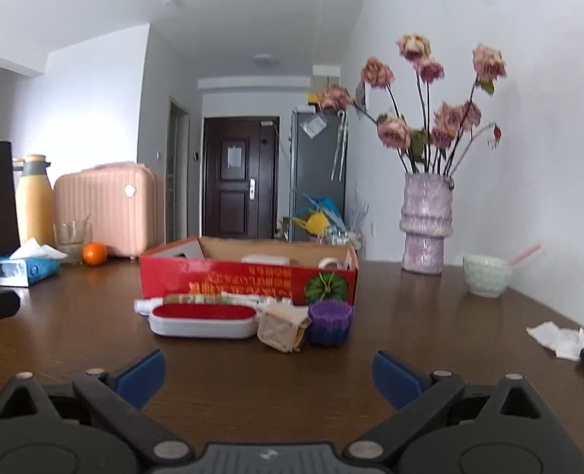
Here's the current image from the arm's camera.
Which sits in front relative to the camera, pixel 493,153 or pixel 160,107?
Looking at pixel 493,153 and pixel 160,107, what sits nearer the lens is pixel 493,153.

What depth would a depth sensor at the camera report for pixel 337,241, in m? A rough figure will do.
The estimated depth of pixel 337,241 from the camera is 2.2 metres.

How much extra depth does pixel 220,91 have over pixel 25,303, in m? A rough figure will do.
Compared with pixel 25,303, pixel 220,91 is farther from the lens by 4.4 metres.

